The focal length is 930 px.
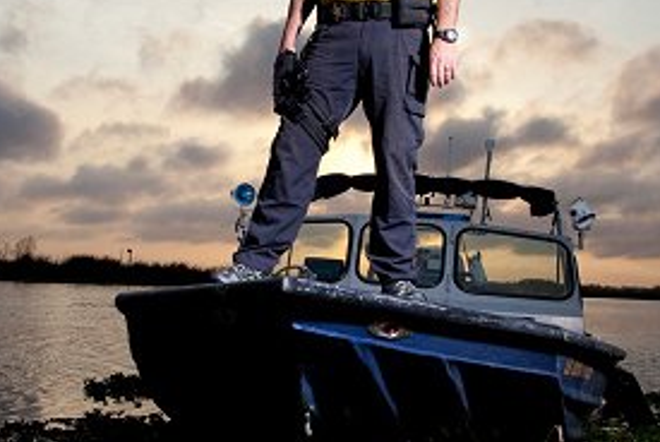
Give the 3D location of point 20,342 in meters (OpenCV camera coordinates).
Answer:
(-9.03, 3.53, 26.49)

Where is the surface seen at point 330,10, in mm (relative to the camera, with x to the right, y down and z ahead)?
(-6, -1299, 5754)

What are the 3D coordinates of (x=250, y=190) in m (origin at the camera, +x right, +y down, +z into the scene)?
(-0.67, -0.25, 7.73)

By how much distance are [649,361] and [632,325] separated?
46.4 meters

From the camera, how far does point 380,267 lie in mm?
5957

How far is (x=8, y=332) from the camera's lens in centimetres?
2966

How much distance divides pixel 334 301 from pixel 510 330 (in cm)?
138

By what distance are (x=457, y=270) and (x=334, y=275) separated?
1.18 metres

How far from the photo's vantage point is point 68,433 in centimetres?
1189

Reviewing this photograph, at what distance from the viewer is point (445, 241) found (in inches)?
351

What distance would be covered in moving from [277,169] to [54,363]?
17.6 m

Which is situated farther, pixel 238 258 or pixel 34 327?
pixel 34 327

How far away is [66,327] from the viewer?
112 feet

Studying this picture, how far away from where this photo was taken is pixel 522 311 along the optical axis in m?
9.07

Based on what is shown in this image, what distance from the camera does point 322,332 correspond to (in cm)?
568

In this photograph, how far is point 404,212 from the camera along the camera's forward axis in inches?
228

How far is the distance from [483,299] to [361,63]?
3855 mm

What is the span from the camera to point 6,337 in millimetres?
27741

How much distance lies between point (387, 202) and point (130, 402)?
465 inches
